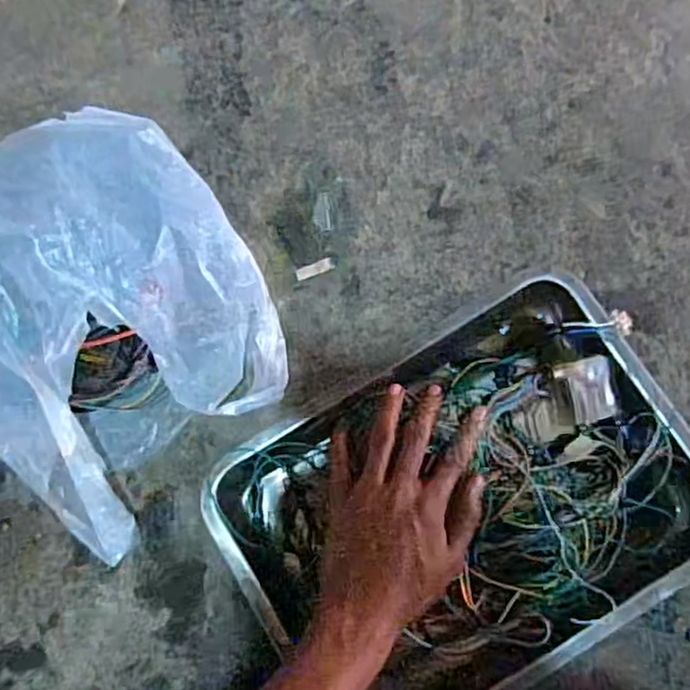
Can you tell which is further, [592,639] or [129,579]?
[129,579]

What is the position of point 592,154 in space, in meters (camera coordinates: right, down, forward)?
(0.221, -0.170, 0.621)

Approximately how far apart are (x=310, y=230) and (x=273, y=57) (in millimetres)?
166

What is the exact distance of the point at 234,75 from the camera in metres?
0.628

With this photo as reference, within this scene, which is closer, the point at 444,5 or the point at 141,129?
the point at 141,129

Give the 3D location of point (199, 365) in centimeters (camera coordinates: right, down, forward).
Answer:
(-12.0, 1.7, 55.3)

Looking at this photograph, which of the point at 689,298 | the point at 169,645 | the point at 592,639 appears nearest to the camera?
the point at 592,639

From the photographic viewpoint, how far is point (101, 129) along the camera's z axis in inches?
20.74

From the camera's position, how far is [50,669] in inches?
21.22

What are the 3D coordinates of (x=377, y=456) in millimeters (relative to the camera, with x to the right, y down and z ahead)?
(24, 84, 508)

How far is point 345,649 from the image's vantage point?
43.2 centimetres

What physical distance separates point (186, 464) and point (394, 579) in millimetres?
205

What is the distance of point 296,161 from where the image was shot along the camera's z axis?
61.8 centimetres

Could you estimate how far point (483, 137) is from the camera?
24.40 inches

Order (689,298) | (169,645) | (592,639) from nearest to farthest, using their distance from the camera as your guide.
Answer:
(592,639)
(169,645)
(689,298)

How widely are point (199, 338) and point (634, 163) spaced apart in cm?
41.4

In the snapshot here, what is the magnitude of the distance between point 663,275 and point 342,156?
0.982ft

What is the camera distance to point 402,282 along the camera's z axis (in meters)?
0.598

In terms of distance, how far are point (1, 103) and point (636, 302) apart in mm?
595

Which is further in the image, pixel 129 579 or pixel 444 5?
pixel 444 5

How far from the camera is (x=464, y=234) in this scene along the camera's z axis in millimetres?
607

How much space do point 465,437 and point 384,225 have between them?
20.4cm

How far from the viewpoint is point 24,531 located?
565mm
